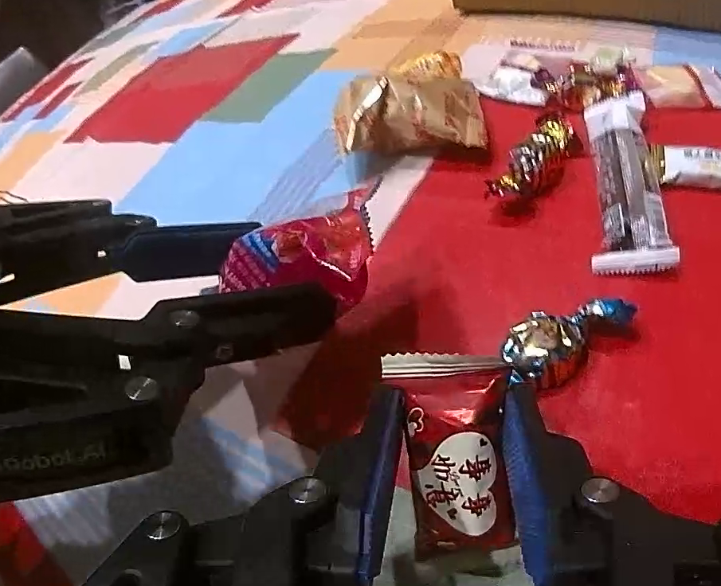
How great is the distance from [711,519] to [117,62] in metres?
0.830

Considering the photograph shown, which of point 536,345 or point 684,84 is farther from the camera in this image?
point 684,84

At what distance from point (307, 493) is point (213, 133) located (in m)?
0.309

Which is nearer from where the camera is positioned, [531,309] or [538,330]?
[538,330]

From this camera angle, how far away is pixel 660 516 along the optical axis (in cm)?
6.4

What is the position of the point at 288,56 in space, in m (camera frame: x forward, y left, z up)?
(0.388, 0.069, 0.201)

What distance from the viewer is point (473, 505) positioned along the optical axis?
0.344ft

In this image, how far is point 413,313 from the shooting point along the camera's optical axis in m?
0.184

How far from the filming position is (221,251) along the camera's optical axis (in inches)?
6.58

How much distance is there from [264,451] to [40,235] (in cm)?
10.6

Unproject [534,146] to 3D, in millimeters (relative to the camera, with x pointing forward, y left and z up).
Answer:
(198, -75, 64)

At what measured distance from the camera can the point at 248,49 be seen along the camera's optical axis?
0.436 metres

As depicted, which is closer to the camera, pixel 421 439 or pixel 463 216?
pixel 421 439

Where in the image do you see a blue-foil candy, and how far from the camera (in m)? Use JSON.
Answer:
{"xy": [554, 338], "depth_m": 0.143}

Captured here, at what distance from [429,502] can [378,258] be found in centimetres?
11.8

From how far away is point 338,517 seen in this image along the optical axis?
0.078m

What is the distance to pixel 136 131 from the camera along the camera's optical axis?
39.4cm

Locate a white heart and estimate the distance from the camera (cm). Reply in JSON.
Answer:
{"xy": [459, 472], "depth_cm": 10.8}

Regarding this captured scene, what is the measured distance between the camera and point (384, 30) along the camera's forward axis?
368mm
